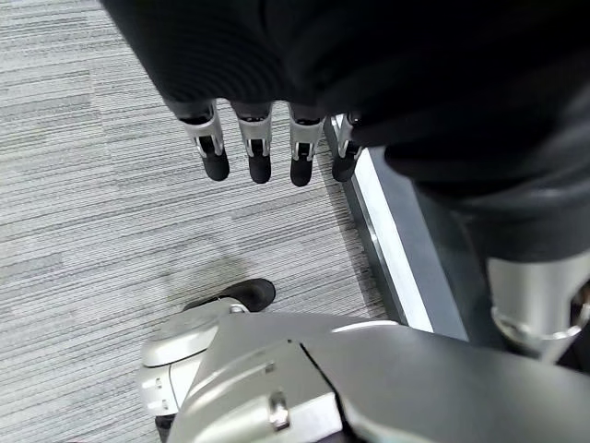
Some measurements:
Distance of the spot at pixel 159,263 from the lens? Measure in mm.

It's roughly 564 millimeters from the lens.

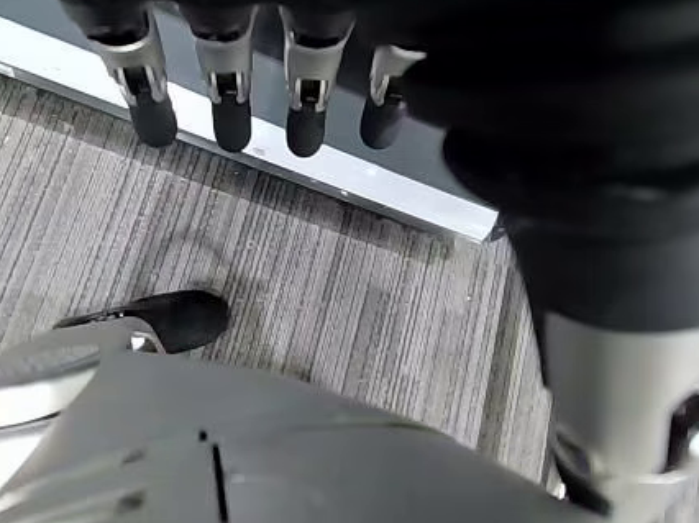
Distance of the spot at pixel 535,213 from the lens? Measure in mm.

It's roughly 54 millimeters from the lens.

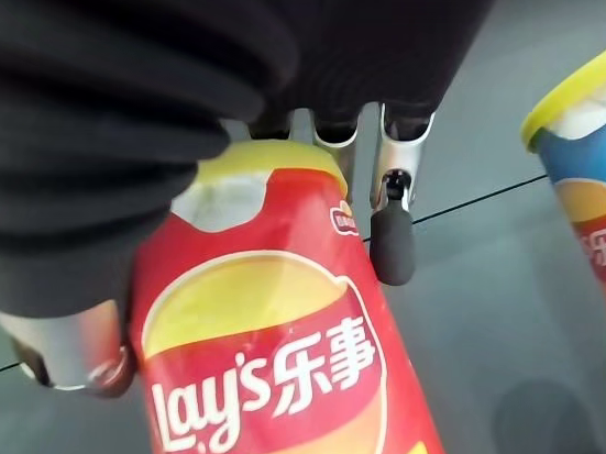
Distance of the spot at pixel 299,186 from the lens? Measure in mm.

It's roughly 89 millimeters from the lens.

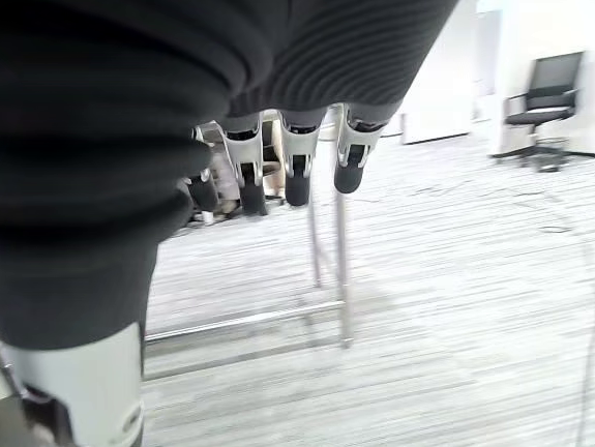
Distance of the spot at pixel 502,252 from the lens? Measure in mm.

It's roughly 1504 millimeters from the lens.

